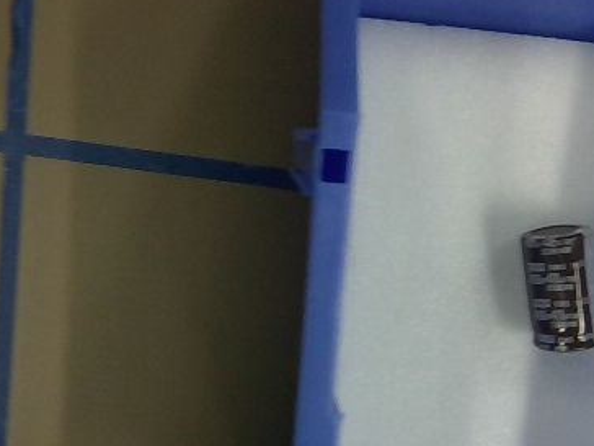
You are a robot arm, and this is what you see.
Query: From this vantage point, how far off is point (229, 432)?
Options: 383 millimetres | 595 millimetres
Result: 383 millimetres
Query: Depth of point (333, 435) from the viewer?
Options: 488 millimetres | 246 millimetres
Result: 246 millimetres
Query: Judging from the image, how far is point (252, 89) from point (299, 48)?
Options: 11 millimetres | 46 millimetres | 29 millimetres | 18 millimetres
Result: 29 millimetres
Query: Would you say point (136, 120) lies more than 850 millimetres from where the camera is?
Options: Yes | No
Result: No
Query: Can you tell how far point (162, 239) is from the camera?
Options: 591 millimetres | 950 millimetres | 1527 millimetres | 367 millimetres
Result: 367 millimetres
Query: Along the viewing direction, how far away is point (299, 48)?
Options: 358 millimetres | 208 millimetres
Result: 358 millimetres
